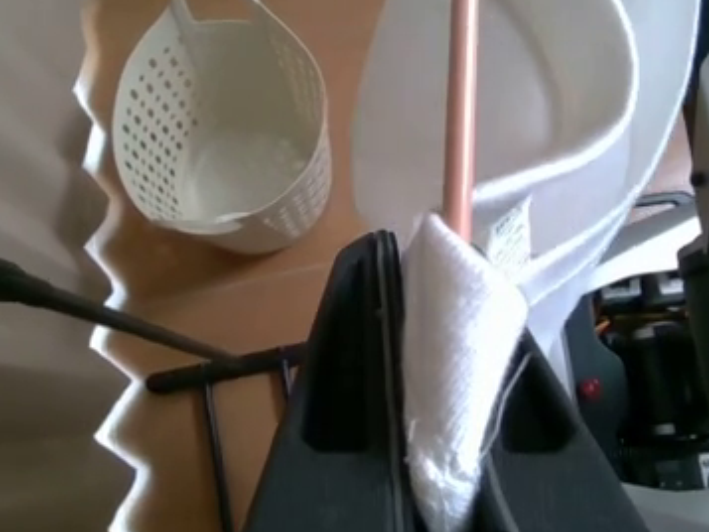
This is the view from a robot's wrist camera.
Input: is the surface at (x=265, y=411) nearer to camera compared to the surface at (x=128, y=30)
Return JSON.
Output: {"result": true}
Input: What's the z-distance of the surface at (x=638, y=332) from the camera? Measure in cm. Return JSON.
Output: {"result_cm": 100}
Input: Estimate the distance that separates the surface at (x=199, y=447) and the surface at (x=128, y=30). Measure in cm. Return JSON.
Output: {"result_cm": 97}
Input: I need to know: is the surface at (x=181, y=388) over 60 centimeters from the camera? Return JSON.
Output: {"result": true}
